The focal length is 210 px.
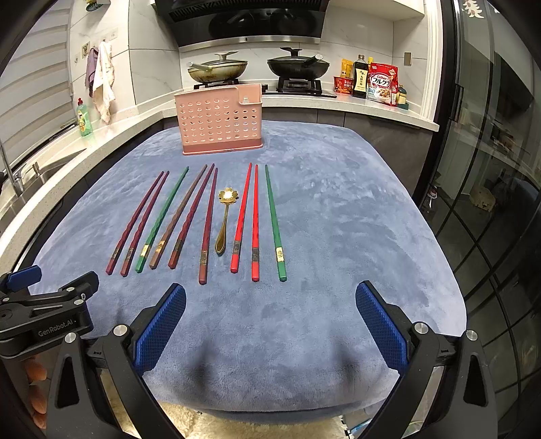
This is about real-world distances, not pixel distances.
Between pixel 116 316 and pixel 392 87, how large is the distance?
1347 millimetres

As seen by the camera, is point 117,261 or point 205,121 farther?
point 205,121

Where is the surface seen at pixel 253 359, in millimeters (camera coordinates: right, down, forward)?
(-15, 108, 145)

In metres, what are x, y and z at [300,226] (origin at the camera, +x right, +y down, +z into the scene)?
(0.036, -0.001, 0.261)

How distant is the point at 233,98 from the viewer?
359 mm

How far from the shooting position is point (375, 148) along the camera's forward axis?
851mm

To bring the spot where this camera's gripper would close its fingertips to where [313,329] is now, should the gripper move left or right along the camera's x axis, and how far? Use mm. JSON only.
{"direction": "right", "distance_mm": 35}

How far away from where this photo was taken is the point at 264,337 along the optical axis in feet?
0.53

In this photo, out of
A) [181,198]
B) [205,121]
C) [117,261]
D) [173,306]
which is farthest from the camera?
[205,121]

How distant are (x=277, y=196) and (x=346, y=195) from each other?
10.9 cm

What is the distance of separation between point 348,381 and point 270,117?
0.88m

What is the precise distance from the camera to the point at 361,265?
0.21 meters

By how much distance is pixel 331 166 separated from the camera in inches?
15.18

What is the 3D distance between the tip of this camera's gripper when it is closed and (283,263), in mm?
85

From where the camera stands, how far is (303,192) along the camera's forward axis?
0.31 meters

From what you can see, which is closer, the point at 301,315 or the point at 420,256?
the point at 301,315

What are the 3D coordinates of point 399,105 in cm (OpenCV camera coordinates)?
(71.8, -68.6, 87.7)

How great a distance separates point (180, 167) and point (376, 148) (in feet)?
2.82

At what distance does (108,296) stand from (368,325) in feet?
0.82

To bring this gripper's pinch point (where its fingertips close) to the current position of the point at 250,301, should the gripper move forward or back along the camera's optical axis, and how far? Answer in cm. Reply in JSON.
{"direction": "forward", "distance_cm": 5.7}

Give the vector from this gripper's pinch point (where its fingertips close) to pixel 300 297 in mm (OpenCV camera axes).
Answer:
(25, 30, 60)

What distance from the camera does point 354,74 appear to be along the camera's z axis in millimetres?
851

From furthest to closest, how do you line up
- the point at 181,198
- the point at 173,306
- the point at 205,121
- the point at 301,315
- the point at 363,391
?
1. the point at 205,121
2. the point at 181,198
3. the point at 301,315
4. the point at 363,391
5. the point at 173,306

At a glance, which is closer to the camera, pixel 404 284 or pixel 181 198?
pixel 404 284

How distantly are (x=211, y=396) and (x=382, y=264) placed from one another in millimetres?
218

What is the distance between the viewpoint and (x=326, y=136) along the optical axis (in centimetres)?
51.5

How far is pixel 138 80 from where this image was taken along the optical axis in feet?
2.14
